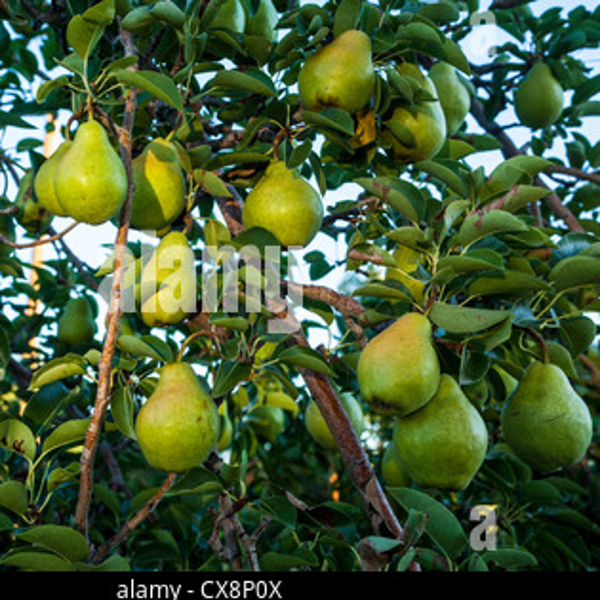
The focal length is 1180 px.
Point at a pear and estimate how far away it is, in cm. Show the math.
Pixel: (442, 440)
Opposite edges: (433, 486), (454, 380)
Apparent size = √((454 − 433)² + (486 − 380)²) = 108 px
Physical size ≈ 8.7 cm
Distance from the camera = focal length × physical size / apparent size = 1180 × 8.7 / 108 = 95.1 cm
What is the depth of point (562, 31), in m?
1.48
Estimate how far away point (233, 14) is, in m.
1.04
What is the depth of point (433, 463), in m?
0.95
